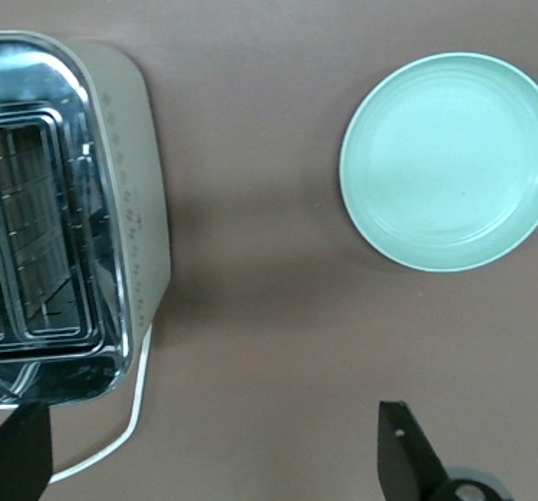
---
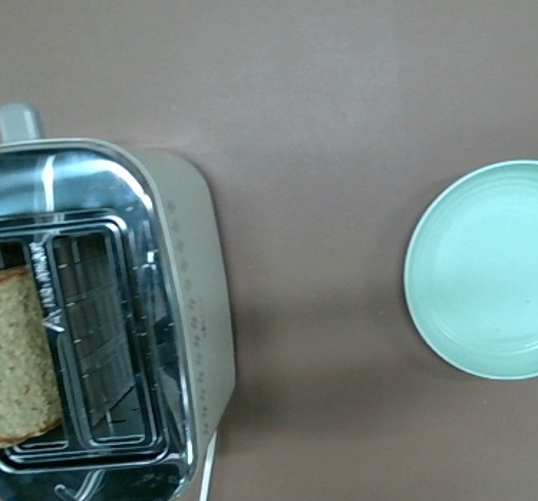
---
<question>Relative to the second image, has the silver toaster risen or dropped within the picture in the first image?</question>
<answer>risen</answer>
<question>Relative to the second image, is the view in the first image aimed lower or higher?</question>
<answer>lower</answer>
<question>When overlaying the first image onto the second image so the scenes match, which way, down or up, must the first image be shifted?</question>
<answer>down</answer>
